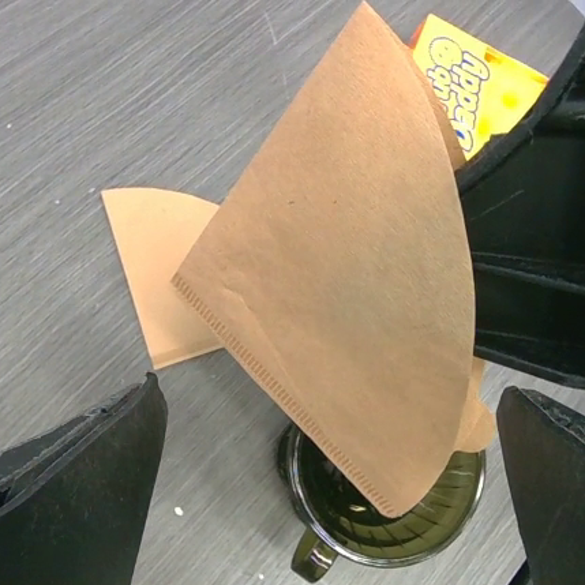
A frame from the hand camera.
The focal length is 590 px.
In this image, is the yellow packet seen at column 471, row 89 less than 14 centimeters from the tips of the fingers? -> No.
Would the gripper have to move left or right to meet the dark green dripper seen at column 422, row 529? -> Right for the dark green dripper seen at column 422, row 529.
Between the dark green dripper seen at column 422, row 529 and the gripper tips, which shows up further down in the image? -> The dark green dripper seen at column 422, row 529 is further down in the image.
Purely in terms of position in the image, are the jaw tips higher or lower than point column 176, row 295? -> The jaw tips are lower in the image.
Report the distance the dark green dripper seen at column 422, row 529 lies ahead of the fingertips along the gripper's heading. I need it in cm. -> 3.6 centimeters more.
